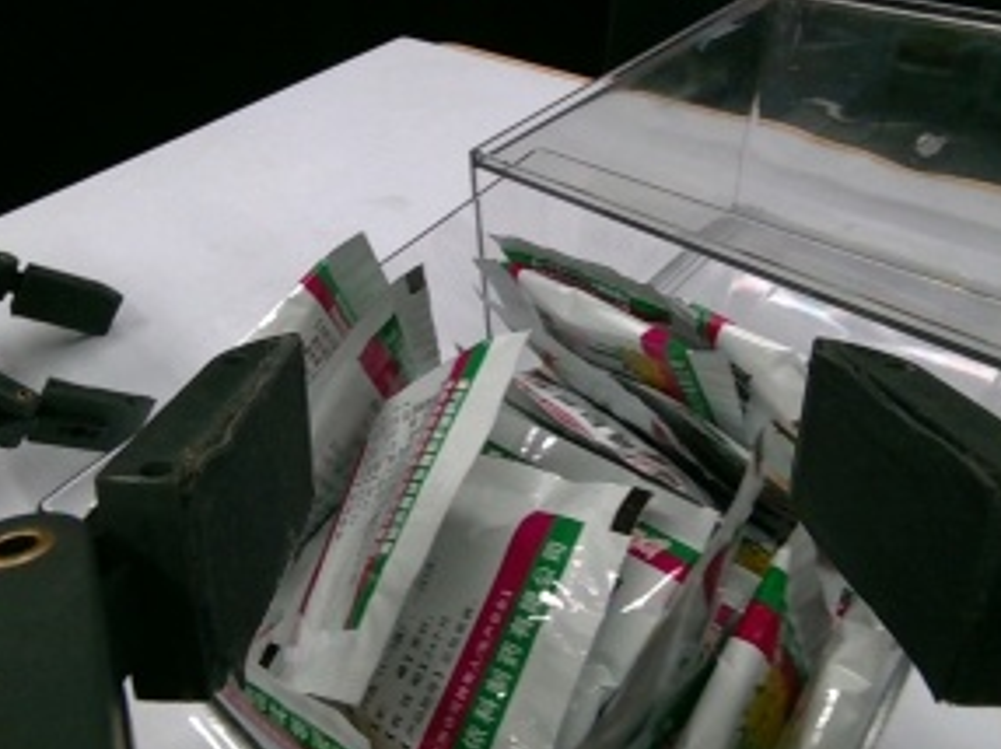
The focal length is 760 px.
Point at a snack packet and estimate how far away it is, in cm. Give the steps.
Position in the image: (428, 435)
Edge pixels: (303, 692), (468, 352)
Span in pixels = √((468 - 303)² + (692 - 352)²) = 378 px
Real span ≈ 6.6 cm
Depth = focal length · real span / span in pixels = 760 · 6.6 / 378 = 13.3 cm
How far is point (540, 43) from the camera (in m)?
1.512
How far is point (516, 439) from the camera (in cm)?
17.7
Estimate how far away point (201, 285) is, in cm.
37.3
